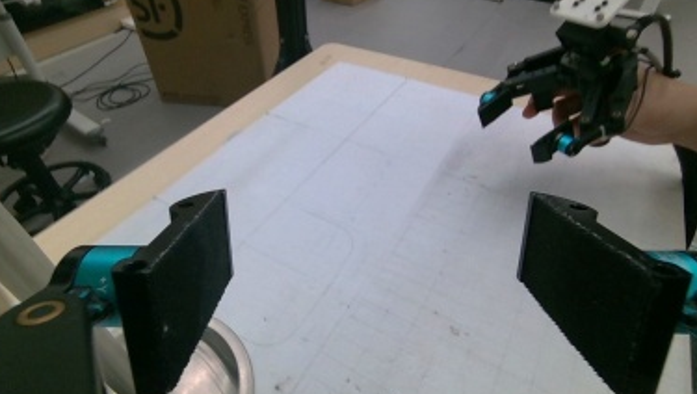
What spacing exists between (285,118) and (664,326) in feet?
1.743

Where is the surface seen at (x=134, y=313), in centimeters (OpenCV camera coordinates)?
(-3.6, 1.9, 6.6)

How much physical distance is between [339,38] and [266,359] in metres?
2.276

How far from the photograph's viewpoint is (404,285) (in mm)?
364

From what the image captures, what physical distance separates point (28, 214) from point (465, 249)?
1.343 meters

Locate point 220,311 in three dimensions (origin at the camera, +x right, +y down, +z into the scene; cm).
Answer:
(-11.0, 9.8, 34.2)

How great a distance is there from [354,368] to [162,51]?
1681mm

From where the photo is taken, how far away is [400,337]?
0.328 metres

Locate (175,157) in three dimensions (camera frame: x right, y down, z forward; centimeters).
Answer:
(-21.7, -5.0, 49.9)

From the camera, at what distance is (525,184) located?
46.5cm

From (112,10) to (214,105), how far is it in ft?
4.048

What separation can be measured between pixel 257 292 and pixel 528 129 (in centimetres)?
41.3

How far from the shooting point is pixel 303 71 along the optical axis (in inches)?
27.14

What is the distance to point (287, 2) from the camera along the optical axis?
1.363m

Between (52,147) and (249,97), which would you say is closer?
(249,97)

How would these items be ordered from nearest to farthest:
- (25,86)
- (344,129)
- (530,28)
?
1. (344,129)
2. (25,86)
3. (530,28)

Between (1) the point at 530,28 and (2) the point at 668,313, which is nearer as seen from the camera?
(2) the point at 668,313

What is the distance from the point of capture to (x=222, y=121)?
0.561 metres

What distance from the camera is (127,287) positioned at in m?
0.065

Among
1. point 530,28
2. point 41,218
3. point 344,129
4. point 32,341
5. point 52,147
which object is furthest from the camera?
point 530,28

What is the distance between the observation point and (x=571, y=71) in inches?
14.92

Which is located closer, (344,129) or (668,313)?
(668,313)

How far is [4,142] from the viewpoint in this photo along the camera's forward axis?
34.98 inches
